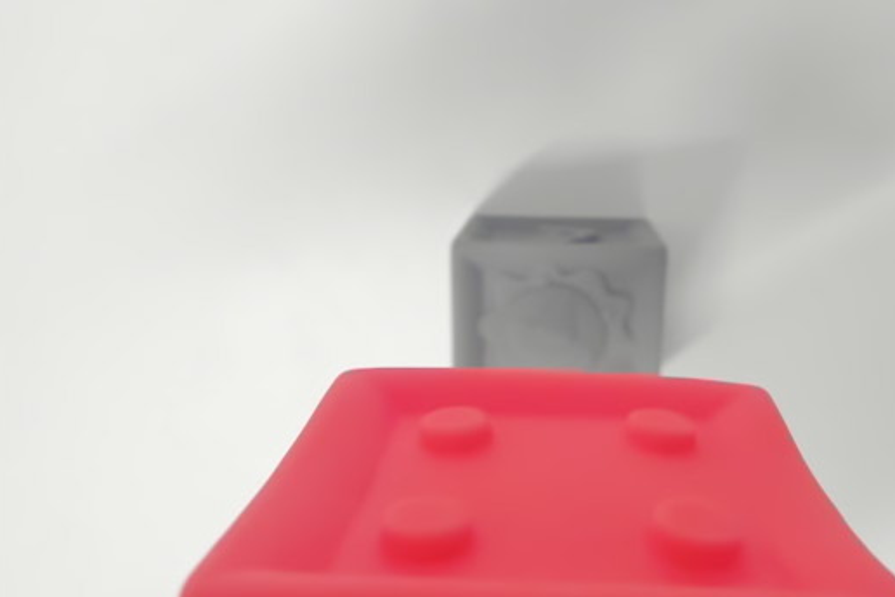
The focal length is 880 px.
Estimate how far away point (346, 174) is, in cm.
26.5
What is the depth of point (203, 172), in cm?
26.5
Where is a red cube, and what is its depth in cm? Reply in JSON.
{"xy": [498, 582], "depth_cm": 6.7}
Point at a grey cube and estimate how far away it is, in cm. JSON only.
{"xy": [552, 292], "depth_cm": 22.4}
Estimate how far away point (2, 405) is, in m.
0.288
